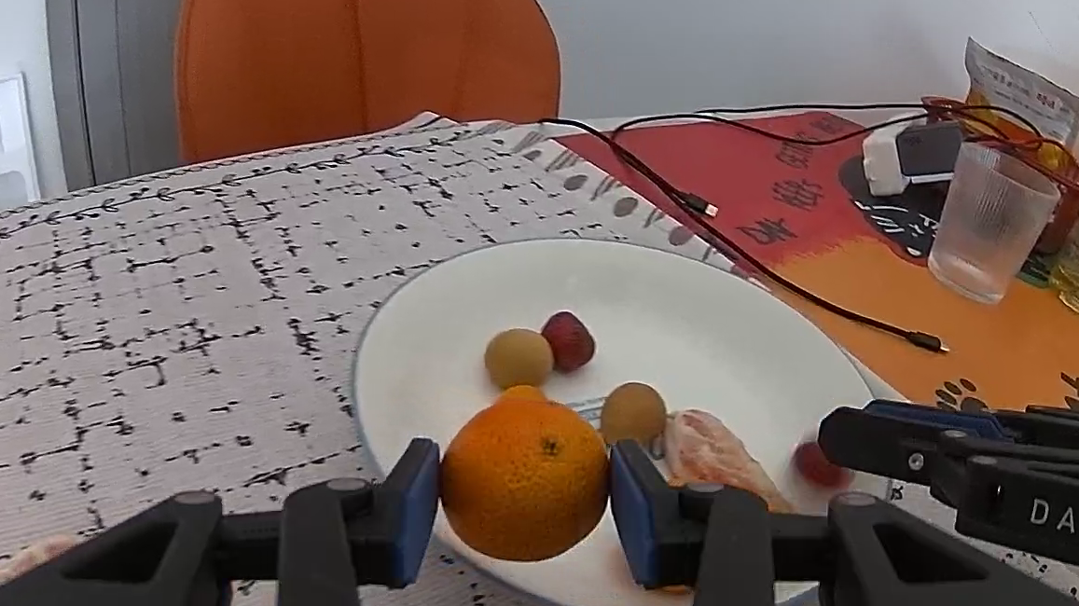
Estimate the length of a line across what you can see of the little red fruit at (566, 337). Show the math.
Real size ≈ 2.5 cm
Opposite edges: (554, 314), (581, 366)
Size in the image = √((581 − 554)² + (366 − 314)²) = 59 px
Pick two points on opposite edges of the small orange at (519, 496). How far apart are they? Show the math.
Real size ≈ 3.6 cm
Opposite edges: (500, 558), (550, 401)
Size in the image = √((550 − 500)² + (558 − 401)²) = 165 px
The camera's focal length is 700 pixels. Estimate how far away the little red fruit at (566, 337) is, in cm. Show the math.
Depth = focal length × real size ÷ size in the image = 700 × 2.5 ÷ 59 = 29.7 cm
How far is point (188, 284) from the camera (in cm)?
32.3
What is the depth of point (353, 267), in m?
0.355
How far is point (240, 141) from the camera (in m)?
0.614
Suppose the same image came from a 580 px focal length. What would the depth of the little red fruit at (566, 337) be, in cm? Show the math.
Depth = focal length × real size ÷ size in the image = 580 × 2.5 ÷ 59 = 24.6 cm
